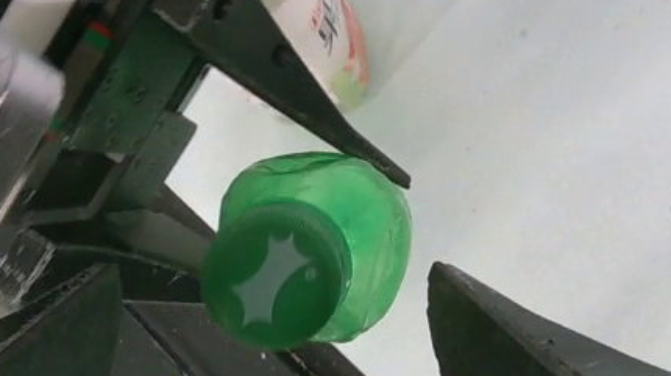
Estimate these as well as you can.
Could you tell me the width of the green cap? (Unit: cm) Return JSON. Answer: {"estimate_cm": 2.9}
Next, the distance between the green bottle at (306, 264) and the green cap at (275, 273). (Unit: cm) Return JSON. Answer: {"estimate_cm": 0.7}
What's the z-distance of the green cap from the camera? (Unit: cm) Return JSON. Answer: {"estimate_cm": 12.4}
